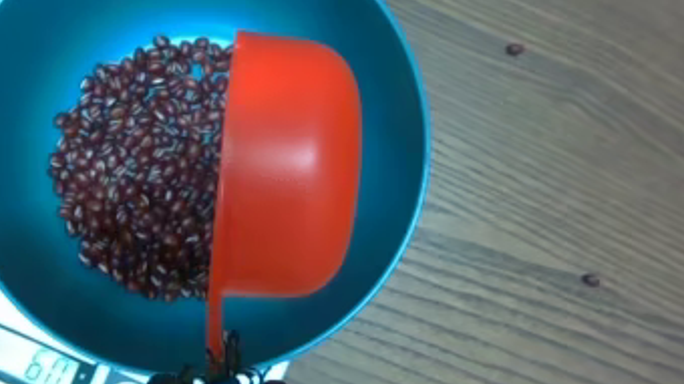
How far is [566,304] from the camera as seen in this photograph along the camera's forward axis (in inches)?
13.97

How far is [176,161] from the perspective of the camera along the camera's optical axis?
273 millimetres

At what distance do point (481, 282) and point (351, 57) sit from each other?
14.5 cm

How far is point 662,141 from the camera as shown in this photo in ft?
1.23

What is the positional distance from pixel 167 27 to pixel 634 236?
261 millimetres

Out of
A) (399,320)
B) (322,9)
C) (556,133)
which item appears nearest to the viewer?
(322,9)

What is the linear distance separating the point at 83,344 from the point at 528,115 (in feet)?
0.83

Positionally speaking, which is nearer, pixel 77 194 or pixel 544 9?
pixel 77 194

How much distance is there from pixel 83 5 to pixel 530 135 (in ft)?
0.77

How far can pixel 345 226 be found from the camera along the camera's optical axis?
0.465ft

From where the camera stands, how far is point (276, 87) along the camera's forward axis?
13.5 centimetres

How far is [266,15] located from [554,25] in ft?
0.56

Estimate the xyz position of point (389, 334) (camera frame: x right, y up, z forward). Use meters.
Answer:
(0.022, -0.071, 0.334)

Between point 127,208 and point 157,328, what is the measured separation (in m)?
0.05

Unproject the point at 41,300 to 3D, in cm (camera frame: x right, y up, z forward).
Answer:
(-10.5, -3.8, 21.7)

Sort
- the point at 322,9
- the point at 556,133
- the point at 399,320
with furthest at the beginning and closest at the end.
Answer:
1. the point at 556,133
2. the point at 399,320
3. the point at 322,9

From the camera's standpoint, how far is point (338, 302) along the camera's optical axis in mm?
235

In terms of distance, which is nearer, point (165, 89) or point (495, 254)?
point (165, 89)

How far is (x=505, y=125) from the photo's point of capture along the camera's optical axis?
35.7 cm

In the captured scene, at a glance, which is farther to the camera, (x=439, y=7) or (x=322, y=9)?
(x=439, y=7)

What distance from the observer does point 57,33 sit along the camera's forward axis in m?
0.24

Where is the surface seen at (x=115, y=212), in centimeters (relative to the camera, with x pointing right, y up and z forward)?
(-9.6, -0.9, 26.6)

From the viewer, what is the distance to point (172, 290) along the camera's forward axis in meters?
0.27
